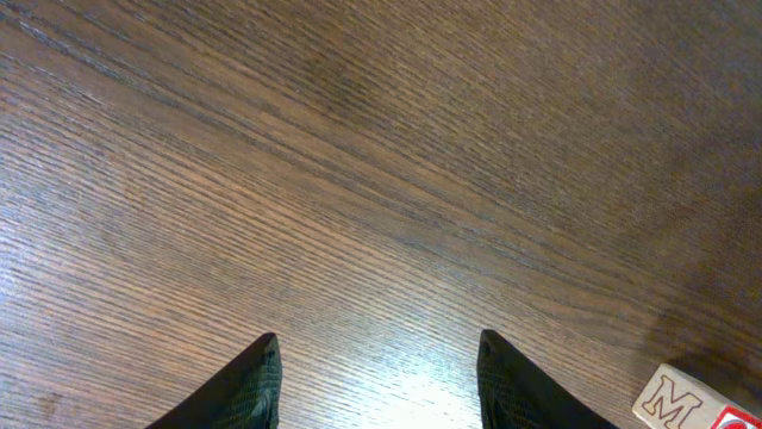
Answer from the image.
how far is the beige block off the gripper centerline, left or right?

13.8cm right.

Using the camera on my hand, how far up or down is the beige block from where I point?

8.4cm down.

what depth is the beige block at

17.7cm.

